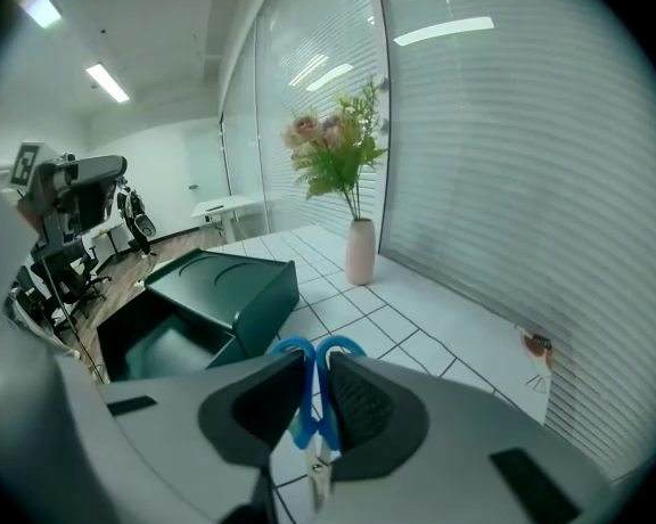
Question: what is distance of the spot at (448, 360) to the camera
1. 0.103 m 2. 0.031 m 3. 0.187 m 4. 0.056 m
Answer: 3.

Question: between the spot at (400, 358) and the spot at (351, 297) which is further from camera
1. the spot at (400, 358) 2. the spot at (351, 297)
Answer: 2.

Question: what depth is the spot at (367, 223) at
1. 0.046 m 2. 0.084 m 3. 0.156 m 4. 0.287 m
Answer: 4.

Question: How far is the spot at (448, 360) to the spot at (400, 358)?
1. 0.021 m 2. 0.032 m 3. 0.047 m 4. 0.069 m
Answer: 4.

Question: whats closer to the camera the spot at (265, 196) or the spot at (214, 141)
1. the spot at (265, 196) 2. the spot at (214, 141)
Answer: 1.

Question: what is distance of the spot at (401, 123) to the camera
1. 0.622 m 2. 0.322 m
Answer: 2.

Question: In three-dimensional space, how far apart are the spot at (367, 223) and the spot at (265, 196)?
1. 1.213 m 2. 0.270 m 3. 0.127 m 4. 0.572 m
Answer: 1.

